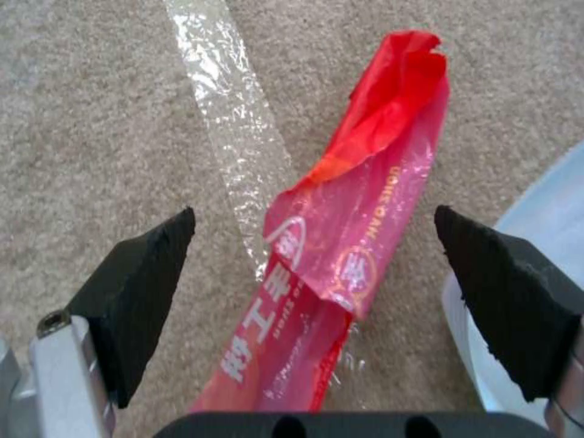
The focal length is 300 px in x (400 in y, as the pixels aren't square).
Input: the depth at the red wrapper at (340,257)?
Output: Approx. 4.6 inches
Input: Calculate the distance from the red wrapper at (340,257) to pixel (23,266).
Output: Approx. 6.2 inches
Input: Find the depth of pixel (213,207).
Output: Approx. 6.5 inches
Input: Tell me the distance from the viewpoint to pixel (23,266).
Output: Approx. 5.8 inches
